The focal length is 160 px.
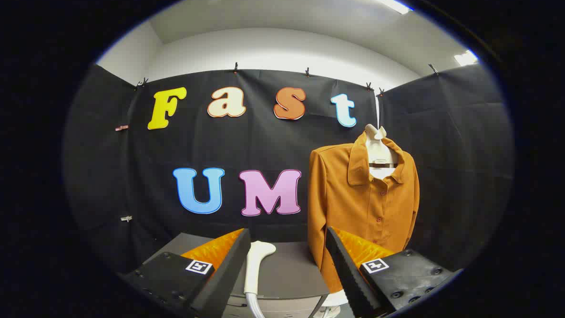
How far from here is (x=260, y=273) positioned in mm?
326

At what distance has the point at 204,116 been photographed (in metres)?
0.82

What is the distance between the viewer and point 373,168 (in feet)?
1.31

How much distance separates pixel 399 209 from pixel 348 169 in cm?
25.9

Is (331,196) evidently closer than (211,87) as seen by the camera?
Yes

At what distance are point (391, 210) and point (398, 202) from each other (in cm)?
4.2

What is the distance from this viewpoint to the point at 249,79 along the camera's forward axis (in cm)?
88.9

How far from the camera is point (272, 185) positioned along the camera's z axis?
0.89 meters

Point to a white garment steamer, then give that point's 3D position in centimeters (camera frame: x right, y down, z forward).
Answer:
(253, 267), at (-8.5, 34.4, 32.7)

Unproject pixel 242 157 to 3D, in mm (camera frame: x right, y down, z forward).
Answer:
(-224, -12, 863)

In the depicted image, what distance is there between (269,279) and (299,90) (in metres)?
1.13

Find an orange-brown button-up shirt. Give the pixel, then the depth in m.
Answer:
(362, 200), 0.377 m

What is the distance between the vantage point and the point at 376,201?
14.87 inches

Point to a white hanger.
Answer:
(379,150)

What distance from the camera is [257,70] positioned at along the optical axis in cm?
89.6

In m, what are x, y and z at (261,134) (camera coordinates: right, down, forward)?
(-0.120, -0.161, 0.895)

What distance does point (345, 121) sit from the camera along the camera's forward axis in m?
1.03

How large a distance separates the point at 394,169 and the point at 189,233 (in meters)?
1.13

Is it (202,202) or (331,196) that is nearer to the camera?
(331,196)
